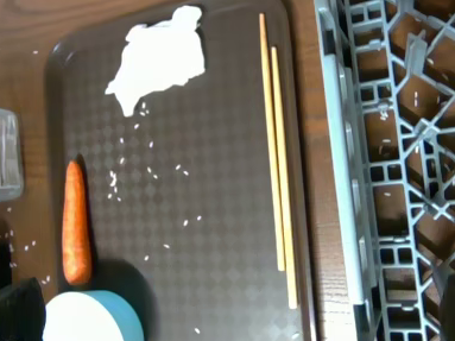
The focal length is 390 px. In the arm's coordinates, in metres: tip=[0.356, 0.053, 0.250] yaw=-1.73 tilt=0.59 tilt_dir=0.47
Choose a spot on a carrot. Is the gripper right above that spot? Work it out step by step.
Carrot: at (75, 240)
Spot straight below the gripper: (339, 231)
Error right in the image: about -0.294 m
Error up in the image: about -0.033 m
Image right, in the arm's axes = (cos(yaw), sin(yaw)) = (cos(-1.73), sin(-1.73)) = (-0.159, -0.987)
Image up, in the arm's axes = (-sin(yaw), cos(yaw)) = (0.987, -0.159)
Move = error right * image right + error up * image up = -0.294 * (-0.159, -0.987) + (-0.033) * (0.987, -0.159) = (0.014, 0.295) m
New position = tip + move = (0.356, 0.053) + (0.014, 0.295) = (0.370, 0.348) m
Distance to move = sqrt(0.014^2 + 0.295^2) = 0.295 m
Lined up (within 0.02 m)? 0.295 >= 0.02, so no
